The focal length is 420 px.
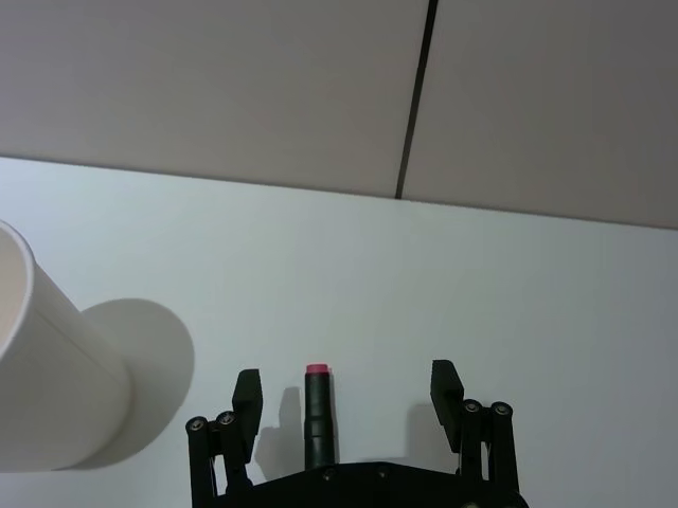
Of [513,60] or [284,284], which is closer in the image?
[513,60]

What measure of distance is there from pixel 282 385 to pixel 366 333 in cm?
5.8

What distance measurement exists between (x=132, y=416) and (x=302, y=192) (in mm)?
177

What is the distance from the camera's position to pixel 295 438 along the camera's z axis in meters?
0.223

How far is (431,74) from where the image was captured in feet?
0.665

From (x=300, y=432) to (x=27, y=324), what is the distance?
0.468ft

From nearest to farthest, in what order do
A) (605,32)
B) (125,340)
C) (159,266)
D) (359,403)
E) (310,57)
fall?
(605,32) < (310,57) < (359,403) < (125,340) < (159,266)

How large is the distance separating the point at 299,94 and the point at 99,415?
193 mm

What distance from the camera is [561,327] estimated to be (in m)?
0.250

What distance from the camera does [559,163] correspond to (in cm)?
23.6

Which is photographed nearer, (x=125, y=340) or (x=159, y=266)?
(x=125, y=340)

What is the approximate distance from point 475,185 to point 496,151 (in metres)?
0.031

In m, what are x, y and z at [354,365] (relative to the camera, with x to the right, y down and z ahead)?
(0.010, 0.065, 0.243)

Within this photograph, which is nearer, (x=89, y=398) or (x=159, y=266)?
(x=89, y=398)

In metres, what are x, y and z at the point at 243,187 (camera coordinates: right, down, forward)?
(-0.069, -0.049, 0.306)

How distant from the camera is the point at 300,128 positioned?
0.822 ft

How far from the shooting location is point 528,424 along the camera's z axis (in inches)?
8.72

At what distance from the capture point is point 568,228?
10.89 inches

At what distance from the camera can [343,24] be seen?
0.624 feet

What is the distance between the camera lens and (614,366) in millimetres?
237

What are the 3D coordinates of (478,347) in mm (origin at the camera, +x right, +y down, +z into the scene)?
(83, 55, 246)

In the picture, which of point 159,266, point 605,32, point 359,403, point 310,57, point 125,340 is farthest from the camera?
point 159,266

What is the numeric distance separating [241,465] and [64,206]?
0.263 meters
